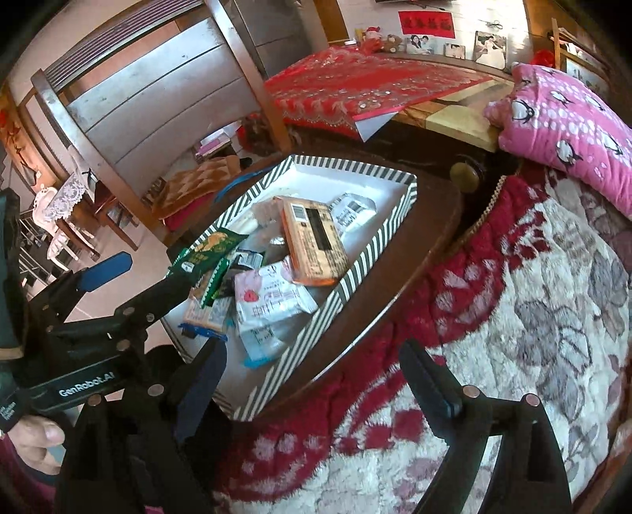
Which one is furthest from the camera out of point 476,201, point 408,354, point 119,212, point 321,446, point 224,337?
point 119,212

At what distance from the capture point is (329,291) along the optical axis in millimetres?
226

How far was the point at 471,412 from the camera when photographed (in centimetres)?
5.7

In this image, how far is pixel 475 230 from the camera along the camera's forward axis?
278 mm

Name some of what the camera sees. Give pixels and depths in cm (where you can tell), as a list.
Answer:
- floral rug (533, 316)
- dark wooden stool (435, 222): 26.8 cm

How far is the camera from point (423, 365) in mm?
85

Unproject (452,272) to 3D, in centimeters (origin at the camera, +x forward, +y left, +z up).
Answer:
(24.0, -15.8, 0.0)

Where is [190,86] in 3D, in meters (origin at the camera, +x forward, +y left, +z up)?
(0.307, 0.224, 0.344)

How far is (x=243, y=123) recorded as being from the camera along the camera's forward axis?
1285mm

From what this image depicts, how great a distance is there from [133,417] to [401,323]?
0.24 metres

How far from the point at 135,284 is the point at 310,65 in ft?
5.69

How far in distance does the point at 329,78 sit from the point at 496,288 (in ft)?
3.53

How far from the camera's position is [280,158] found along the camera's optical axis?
471mm

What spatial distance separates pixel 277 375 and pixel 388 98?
673 millimetres

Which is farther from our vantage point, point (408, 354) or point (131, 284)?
point (131, 284)

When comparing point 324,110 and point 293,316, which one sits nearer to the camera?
point 293,316

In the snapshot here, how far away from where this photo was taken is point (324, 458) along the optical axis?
17.4 cm

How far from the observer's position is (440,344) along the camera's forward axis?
0.20m
